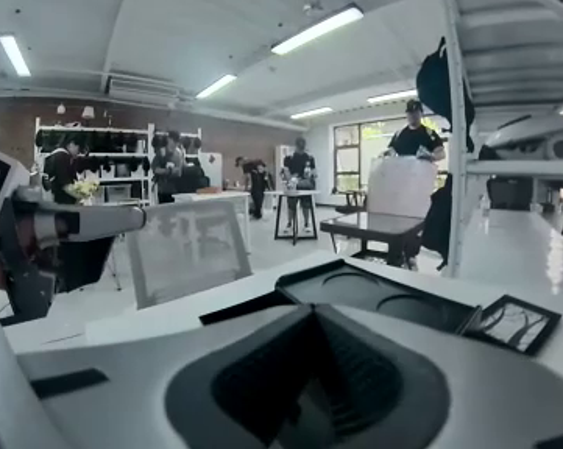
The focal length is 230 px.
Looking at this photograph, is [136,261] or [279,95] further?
[279,95]

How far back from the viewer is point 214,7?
1.982 meters

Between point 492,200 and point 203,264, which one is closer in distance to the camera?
point 203,264

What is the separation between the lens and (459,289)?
405mm

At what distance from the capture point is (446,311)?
0.242 meters

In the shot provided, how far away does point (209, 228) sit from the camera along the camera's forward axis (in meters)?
0.991

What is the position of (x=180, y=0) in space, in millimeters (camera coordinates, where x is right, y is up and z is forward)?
(-1236, 2367, 1831)

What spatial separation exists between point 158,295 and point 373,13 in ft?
9.841

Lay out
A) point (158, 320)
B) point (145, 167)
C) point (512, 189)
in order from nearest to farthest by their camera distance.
point (158, 320) < point (512, 189) < point (145, 167)

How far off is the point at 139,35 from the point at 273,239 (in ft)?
11.727

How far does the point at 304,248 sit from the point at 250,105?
152.73 inches

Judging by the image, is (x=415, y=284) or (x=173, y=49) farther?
(x=173, y=49)

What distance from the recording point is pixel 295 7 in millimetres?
1976

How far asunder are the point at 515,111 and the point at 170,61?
176.73 inches

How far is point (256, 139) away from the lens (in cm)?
538.4

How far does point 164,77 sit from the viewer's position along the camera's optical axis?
12.276 feet

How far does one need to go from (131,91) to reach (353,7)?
3968mm

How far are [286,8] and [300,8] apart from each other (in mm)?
164

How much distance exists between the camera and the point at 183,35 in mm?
2493

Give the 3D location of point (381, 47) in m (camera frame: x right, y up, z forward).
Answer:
(1.424, 2.618, 2.656)

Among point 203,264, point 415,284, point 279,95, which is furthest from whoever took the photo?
point 279,95

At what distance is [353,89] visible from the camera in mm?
3919

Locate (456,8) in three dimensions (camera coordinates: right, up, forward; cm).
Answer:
(83.7, 105.5, 65.5)
